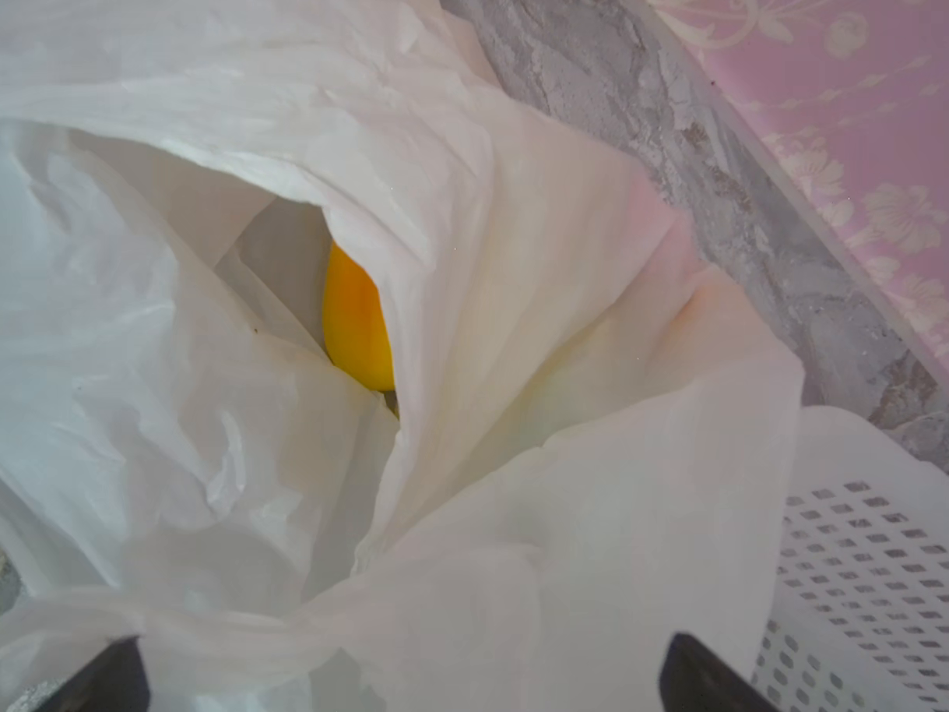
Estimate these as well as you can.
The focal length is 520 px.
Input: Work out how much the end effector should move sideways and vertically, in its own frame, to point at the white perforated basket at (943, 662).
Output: Right by 27.4 centimeters, then down by 15.4 centimeters.
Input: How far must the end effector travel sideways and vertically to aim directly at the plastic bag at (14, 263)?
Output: Left by 9.2 centimeters, then up by 5.1 centimeters.
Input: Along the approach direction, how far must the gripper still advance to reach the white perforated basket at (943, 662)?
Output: 10.7 centimeters.
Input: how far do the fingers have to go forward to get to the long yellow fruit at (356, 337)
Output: 16.6 centimeters.
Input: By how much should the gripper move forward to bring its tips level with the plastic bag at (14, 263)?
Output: 6.4 centimeters.
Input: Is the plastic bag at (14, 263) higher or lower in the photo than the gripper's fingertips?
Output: Higher.
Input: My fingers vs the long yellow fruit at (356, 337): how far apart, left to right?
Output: Left by 1.7 centimeters.
